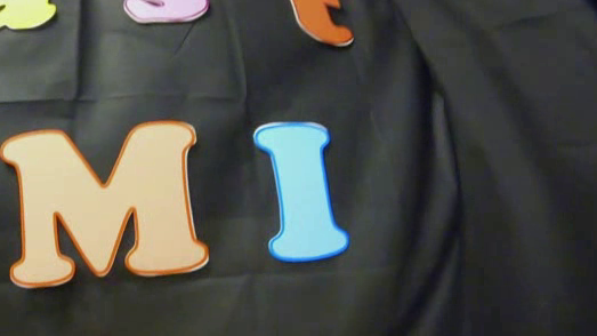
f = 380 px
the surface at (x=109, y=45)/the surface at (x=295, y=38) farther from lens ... the surface at (x=295, y=38)
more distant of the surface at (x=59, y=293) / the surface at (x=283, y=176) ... the surface at (x=283, y=176)
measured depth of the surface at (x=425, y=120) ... 99 centimetres
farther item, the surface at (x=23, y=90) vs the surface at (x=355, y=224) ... the surface at (x=355, y=224)
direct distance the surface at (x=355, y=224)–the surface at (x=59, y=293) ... 59 centimetres
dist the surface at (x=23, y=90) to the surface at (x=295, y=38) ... 62 centimetres
